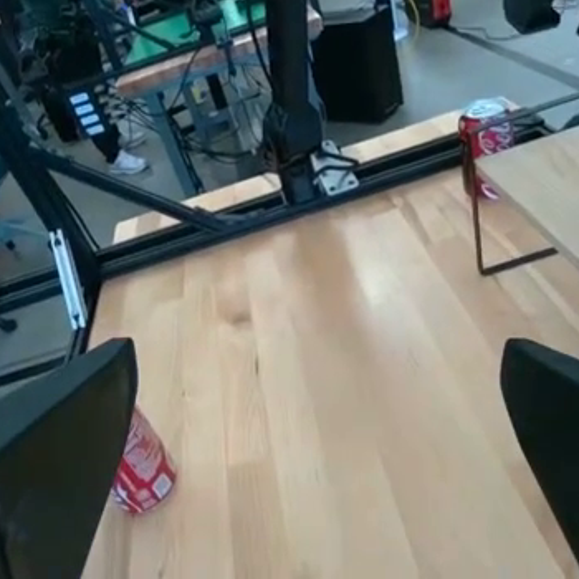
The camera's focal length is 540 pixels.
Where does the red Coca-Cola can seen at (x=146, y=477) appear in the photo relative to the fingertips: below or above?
below
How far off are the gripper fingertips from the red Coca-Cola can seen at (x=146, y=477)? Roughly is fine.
0.42 m
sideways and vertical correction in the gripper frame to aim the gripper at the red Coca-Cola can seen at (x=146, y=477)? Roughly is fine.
0.12 m to the left and 0.27 m down
